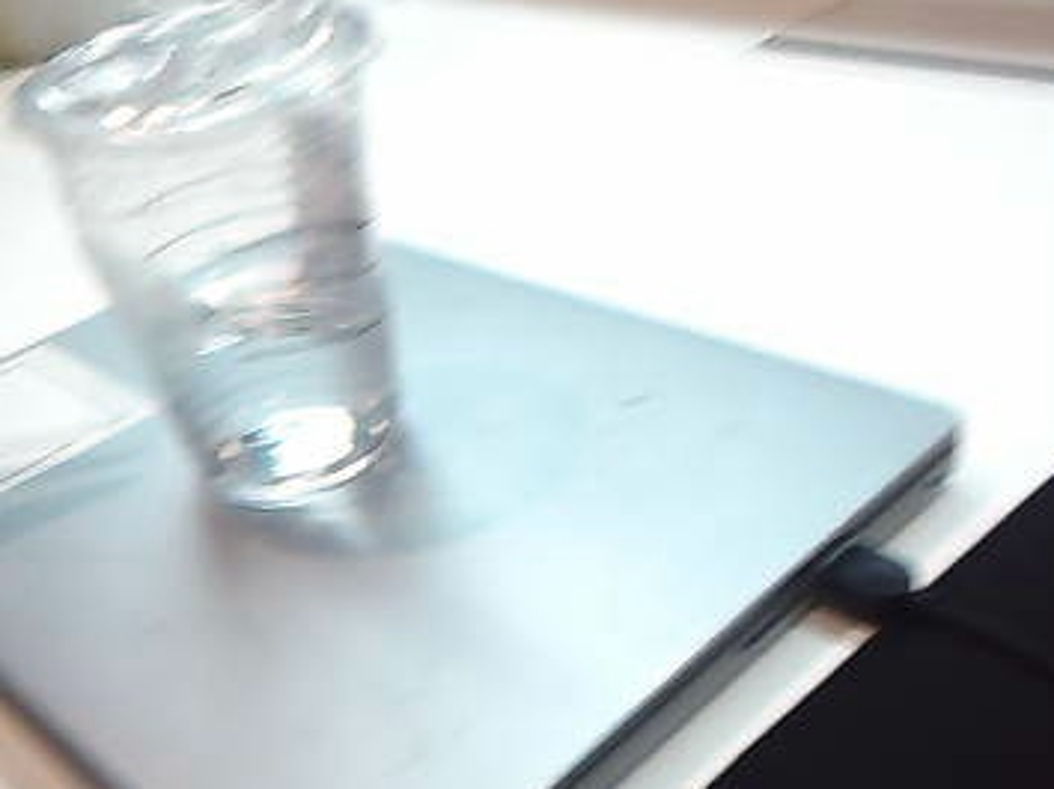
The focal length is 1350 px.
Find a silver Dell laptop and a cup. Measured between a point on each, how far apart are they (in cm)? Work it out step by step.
Silver Dell laptop: at (421, 656), depth: about 32.4 cm
Cup: at (197, 126), depth: about 32.8 cm
Gap across the image: about 13.9 cm
Depth gap = 32.8 - 32.4 = 0.4 cm
Straight-line distance = sqrt(gap across the image^2 + depth gap^2) = sqrt(13.9^2 + 0.4^2) = 13.9 cm
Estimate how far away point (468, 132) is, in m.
0.72
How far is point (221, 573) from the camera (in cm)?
36.7
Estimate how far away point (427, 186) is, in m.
0.66
